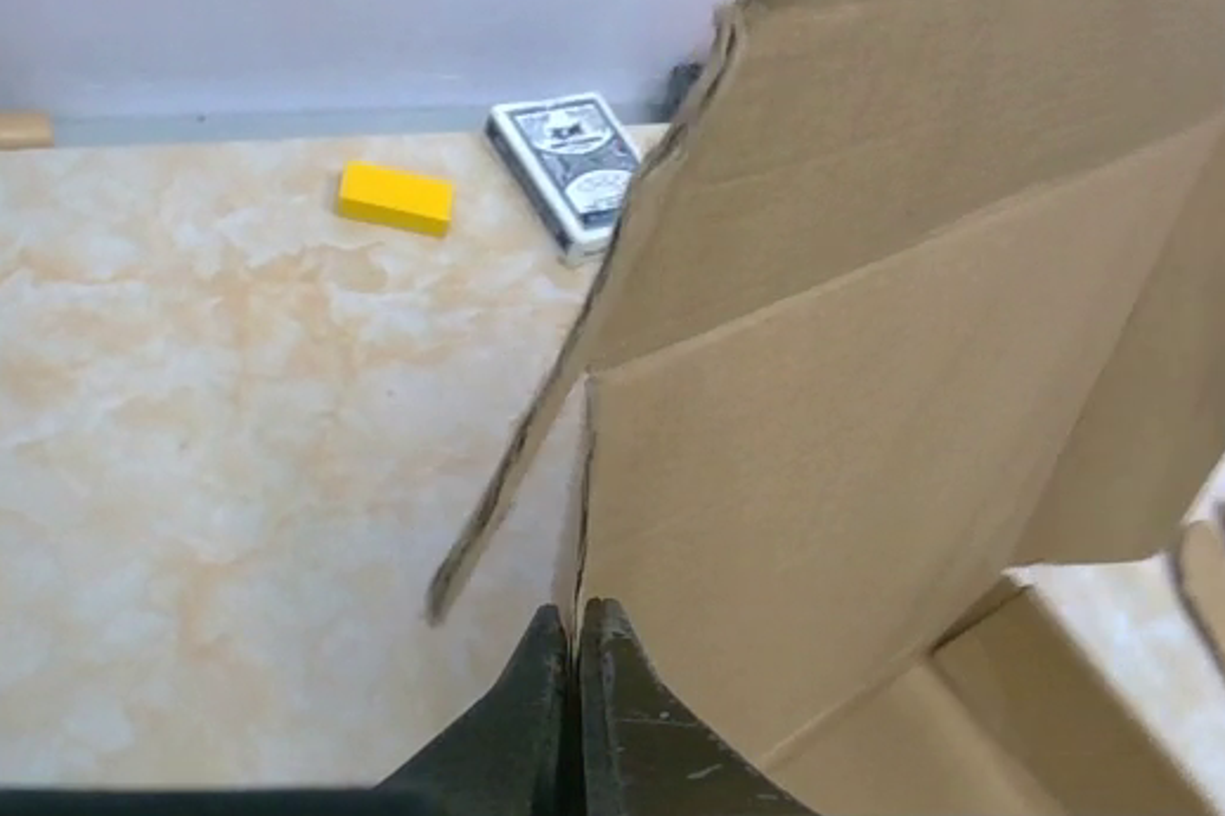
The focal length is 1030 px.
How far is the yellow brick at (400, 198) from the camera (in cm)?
45.6
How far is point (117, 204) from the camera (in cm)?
42.7
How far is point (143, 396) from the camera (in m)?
0.388
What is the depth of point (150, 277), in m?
0.415
